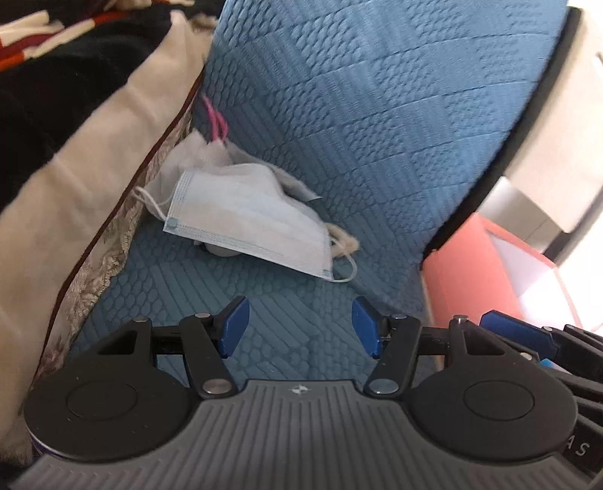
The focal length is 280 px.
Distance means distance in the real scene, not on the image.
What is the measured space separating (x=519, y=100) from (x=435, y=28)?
13.6 cm

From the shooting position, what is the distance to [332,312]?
29.0 centimetres

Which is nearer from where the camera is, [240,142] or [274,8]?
[274,8]

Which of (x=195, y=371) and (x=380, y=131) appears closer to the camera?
(x=195, y=371)

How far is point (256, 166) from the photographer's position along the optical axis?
0.277 meters

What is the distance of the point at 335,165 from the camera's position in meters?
0.329

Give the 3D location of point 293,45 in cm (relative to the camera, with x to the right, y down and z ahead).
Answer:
(-0.9, -19.5, 23.6)

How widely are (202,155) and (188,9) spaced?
0.212 meters

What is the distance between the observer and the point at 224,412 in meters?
0.050

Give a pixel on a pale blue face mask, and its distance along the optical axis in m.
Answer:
(249, 222), 0.252 m

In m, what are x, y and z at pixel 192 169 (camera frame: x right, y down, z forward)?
(-0.106, -0.067, 0.252)

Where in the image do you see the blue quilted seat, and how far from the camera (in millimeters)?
[286, 302], 278 millimeters

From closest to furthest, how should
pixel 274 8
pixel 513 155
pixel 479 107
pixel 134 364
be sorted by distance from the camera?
pixel 134 364, pixel 274 8, pixel 479 107, pixel 513 155

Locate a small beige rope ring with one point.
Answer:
[345, 241]

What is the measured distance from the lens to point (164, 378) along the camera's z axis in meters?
0.058

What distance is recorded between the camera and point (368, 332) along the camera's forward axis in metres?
0.113

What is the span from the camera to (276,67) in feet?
0.831

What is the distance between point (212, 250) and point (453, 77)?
319 millimetres

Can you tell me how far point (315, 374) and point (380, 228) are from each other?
216 mm

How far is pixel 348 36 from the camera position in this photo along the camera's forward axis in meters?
0.227

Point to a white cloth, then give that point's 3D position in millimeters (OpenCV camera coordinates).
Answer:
(204, 158), at (-107, -87, 286)
